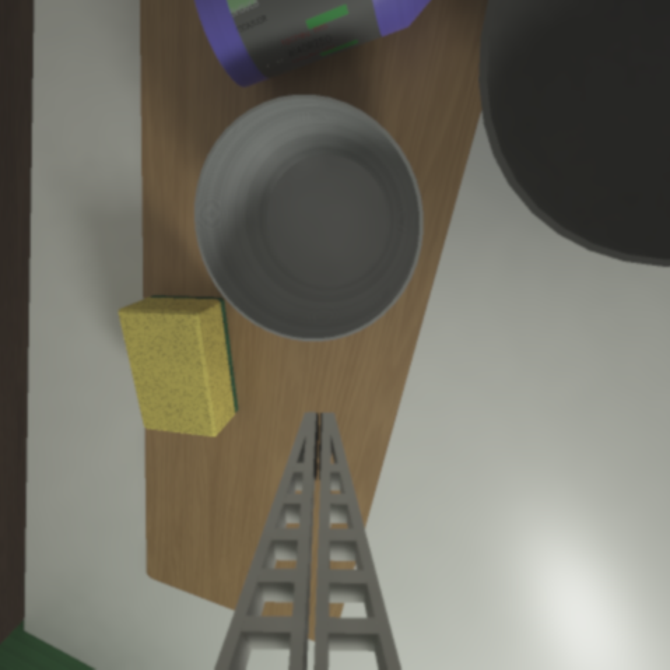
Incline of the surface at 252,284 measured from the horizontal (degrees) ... 69
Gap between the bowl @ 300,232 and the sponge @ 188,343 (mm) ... 37
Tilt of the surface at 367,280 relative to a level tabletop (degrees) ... 49
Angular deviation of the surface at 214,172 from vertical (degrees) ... 5
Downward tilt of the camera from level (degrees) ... 66
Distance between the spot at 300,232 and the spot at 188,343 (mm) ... 104
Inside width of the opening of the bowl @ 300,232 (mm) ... 117
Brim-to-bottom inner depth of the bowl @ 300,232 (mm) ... 49
